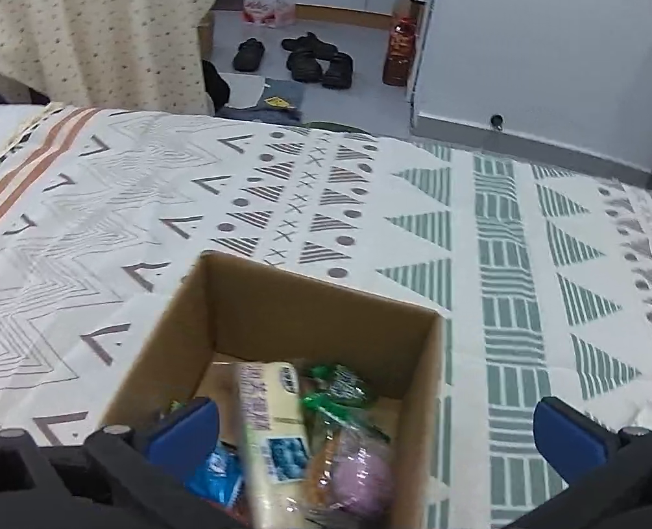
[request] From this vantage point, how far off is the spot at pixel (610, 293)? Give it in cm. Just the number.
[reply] 44.1
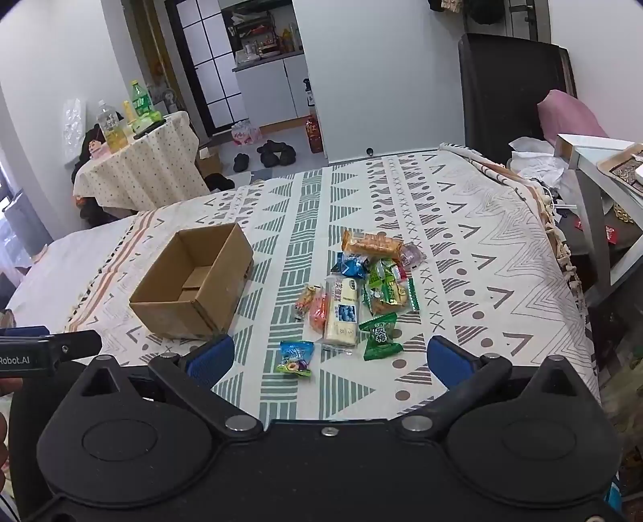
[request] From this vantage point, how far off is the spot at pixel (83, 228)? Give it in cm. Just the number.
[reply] 142.1
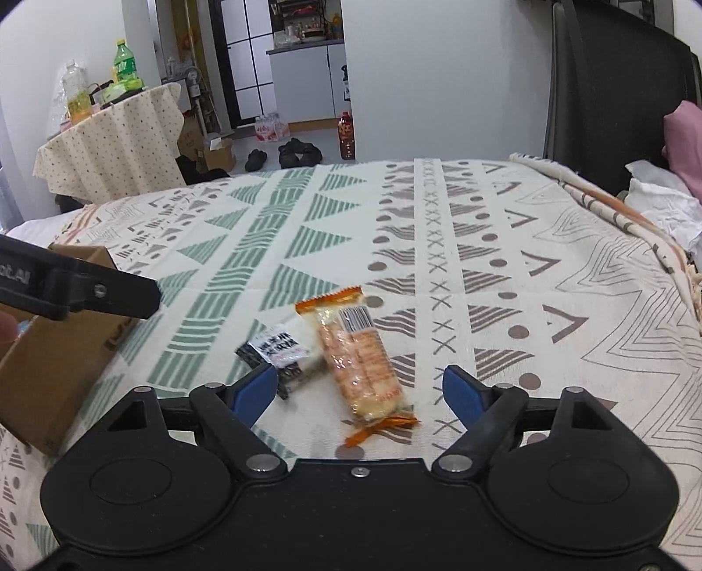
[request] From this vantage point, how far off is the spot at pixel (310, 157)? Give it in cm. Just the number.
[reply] 180.4
